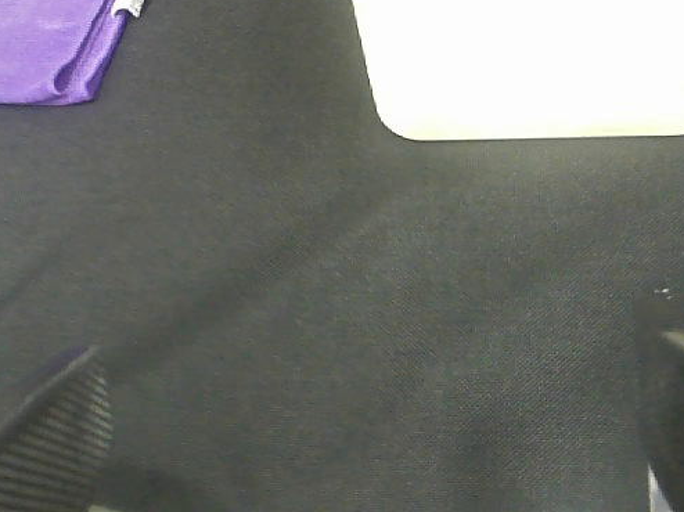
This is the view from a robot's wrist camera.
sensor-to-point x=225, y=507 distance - 36.1 cm.
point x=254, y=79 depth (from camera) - 48.9 cm.
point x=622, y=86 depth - 37.3 cm.
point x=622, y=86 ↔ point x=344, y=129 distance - 17.6 cm.
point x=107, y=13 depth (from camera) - 53.0 cm.
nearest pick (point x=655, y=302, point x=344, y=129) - Point x=655, y=302.
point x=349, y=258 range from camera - 41.5 cm.
